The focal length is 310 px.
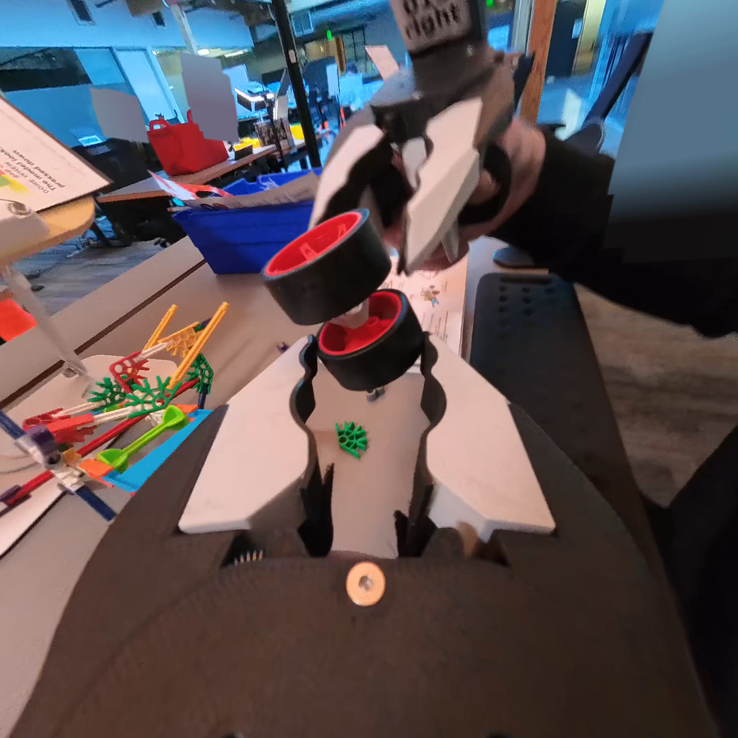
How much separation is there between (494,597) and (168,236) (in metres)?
3.120

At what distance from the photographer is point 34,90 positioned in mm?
4205

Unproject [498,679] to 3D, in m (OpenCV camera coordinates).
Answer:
(0.017, 0.040, 0.040)

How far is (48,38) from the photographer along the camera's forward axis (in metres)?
4.405

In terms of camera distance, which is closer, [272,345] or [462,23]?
[462,23]

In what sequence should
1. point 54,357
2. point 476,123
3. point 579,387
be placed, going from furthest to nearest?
point 54,357 > point 579,387 > point 476,123

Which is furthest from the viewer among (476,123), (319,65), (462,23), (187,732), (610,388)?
(319,65)

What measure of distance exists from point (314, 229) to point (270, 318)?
0.315 m

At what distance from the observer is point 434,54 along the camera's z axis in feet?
0.614

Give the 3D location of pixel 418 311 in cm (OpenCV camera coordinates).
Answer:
(5.3, -6.2, 33.4)

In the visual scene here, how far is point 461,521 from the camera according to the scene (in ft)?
0.213

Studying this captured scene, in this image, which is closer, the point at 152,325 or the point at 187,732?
the point at 187,732

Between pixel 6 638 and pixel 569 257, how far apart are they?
18.50 inches

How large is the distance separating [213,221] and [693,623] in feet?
2.097

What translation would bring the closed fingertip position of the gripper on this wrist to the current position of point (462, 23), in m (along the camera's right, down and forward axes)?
(0.051, -0.175, 0.019)

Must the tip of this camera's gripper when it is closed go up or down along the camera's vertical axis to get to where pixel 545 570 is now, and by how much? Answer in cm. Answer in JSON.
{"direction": "down", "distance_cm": 5.1}

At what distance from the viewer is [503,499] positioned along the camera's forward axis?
6.6 centimetres

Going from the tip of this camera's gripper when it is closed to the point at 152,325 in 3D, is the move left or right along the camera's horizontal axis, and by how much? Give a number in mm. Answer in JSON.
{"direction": "left", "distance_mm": 309}

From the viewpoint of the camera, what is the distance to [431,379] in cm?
10.2

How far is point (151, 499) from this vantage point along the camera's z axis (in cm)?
6.6

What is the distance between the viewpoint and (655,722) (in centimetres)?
3.7

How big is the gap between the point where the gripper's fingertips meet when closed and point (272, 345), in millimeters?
240

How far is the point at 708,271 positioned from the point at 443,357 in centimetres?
27.4

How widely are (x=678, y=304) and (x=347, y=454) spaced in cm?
30.1

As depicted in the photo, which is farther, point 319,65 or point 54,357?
point 319,65

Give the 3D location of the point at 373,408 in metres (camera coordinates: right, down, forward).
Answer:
(0.004, 0.035, 0.271)

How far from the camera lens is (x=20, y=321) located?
2.405m
